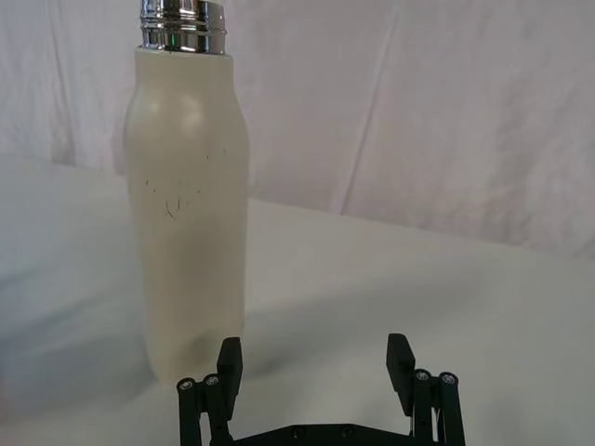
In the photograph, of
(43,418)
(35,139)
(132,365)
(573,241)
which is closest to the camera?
(43,418)

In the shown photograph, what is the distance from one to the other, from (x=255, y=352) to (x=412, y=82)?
15.91 inches

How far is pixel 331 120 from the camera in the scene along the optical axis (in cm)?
53.3

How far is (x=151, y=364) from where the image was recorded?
24.4 centimetres

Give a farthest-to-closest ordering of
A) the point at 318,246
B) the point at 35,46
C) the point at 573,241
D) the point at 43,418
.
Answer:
the point at 35,46, the point at 573,241, the point at 318,246, the point at 43,418

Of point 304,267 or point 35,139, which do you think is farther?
point 35,139

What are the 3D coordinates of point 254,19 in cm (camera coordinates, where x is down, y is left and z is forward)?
(-29.3, 6.4, 50.9)

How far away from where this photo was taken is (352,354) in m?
0.283

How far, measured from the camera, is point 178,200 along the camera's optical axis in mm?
175

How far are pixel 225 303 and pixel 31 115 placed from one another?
0.682 meters

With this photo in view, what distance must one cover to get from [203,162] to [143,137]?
1.11 inches

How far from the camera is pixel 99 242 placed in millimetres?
403

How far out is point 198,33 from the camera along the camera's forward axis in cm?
16.0

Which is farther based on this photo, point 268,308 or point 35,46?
point 35,46

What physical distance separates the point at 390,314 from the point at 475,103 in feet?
1.057

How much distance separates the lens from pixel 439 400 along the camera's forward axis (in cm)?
14.3

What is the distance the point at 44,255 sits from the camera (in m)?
0.369

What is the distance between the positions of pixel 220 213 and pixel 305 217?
33.2cm

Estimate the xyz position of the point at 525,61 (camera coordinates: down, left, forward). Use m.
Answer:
(-0.207, -0.279, 0.448)

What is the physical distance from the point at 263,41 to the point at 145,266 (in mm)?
429

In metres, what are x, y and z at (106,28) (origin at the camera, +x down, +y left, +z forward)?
(-0.313, 0.302, 0.566)

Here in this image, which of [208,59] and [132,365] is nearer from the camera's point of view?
[208,59]

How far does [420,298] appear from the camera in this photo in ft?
1.180
